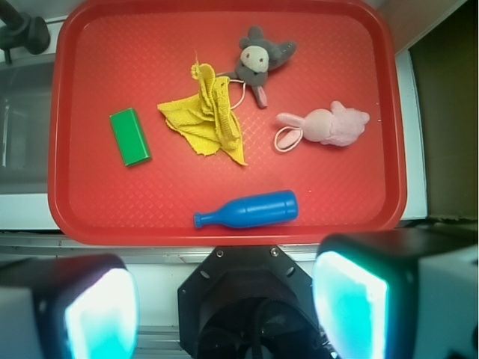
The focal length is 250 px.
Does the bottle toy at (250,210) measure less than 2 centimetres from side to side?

No.

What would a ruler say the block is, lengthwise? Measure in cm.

6.2 centimetres.

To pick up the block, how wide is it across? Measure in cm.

3.1 centimetres.

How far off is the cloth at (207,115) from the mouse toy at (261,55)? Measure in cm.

8.3 centimetres.

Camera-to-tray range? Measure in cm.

26.6 centimetres.

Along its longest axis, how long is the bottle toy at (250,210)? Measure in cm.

10.8 centimetres.

